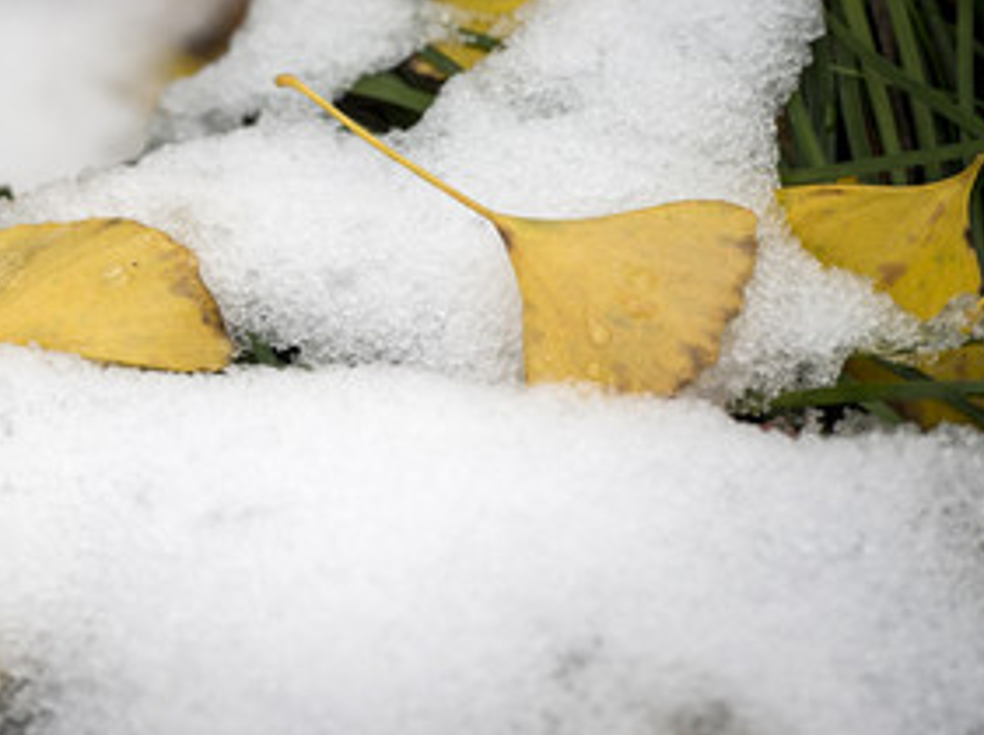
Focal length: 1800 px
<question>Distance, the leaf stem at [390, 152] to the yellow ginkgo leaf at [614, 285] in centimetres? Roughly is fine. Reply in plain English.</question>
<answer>The leaf stem at [390, 152] and the yellow ginkgo leaf at [614, 285] are 4 centimeters apart.</answer>
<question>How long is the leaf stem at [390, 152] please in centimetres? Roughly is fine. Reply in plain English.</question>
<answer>Measured end to end, the leaf stem at [390, 152] is approximately 4 centimeters.</answer>
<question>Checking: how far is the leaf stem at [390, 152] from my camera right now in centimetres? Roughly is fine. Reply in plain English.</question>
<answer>The leaf stem at [390, 152] sits 30 centimeters from the camera.</answer>
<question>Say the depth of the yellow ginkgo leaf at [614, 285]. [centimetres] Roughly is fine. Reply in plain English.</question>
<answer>The depth of the yellow ginkgo leaf at [614, 285] is 29 centimeters.</answer>
